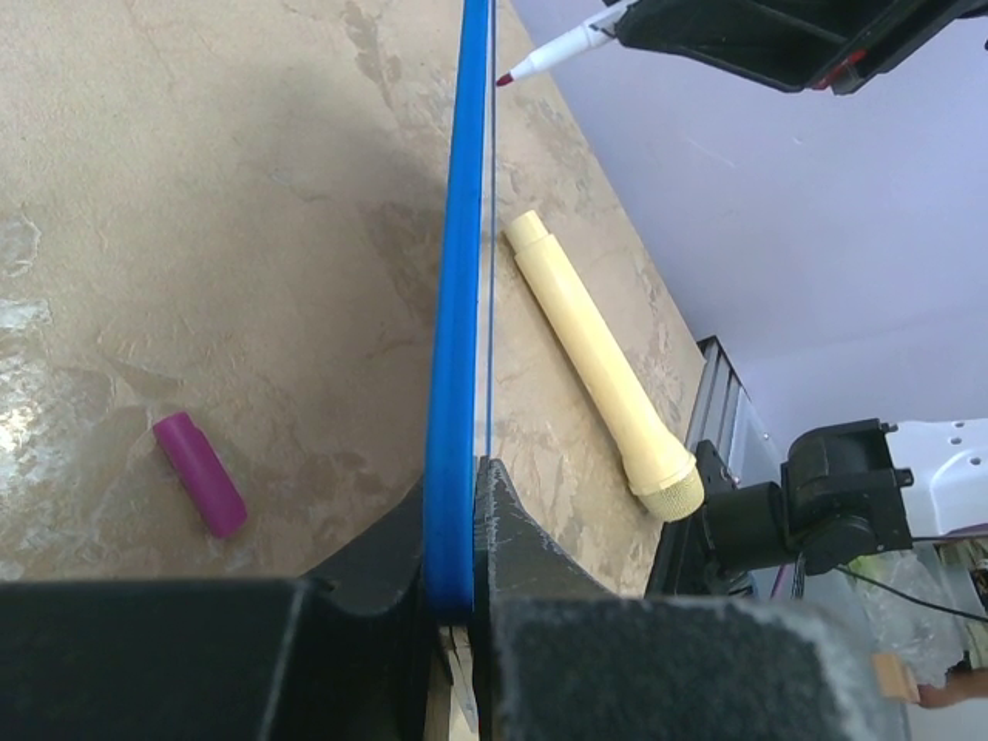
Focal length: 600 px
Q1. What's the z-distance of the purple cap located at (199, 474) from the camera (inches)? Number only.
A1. 7.4

